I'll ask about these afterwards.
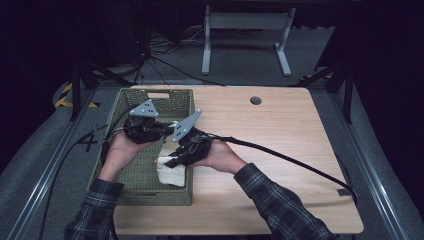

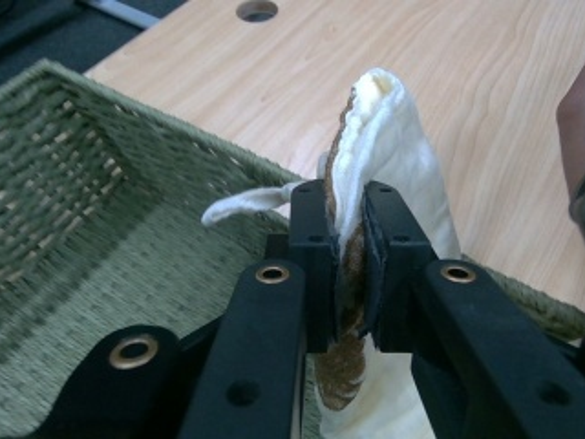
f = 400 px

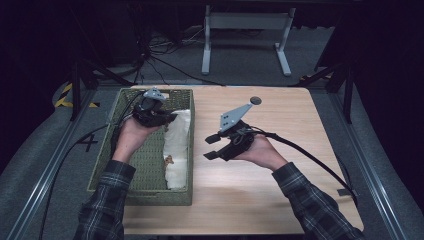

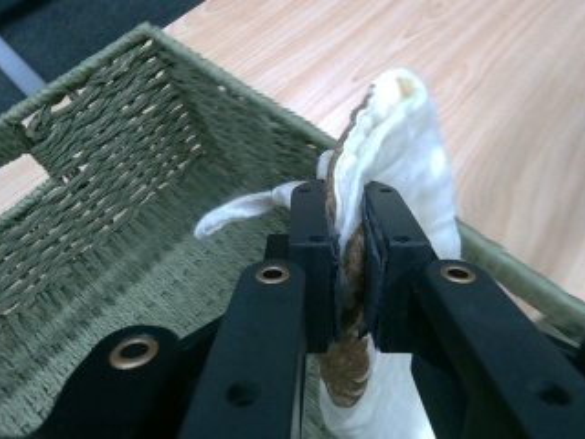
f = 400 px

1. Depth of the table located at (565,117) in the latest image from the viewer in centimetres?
31.3 centimetres.
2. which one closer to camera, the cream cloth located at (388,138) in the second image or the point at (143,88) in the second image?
The cream cloth located at (388,138) in the second image.
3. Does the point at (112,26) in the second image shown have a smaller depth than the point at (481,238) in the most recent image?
No.
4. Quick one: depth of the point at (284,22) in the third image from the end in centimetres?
45.6 centimetres.
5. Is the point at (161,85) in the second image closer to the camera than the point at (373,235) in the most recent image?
No.
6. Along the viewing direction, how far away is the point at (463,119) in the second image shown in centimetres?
36.0 centimetres.
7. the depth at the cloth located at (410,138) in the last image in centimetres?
12.3 centimetres.
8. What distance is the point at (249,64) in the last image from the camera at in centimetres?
35.9 centimetres.
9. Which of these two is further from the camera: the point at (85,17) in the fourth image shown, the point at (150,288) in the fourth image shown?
The point at (85,17) in the fourth image shown.
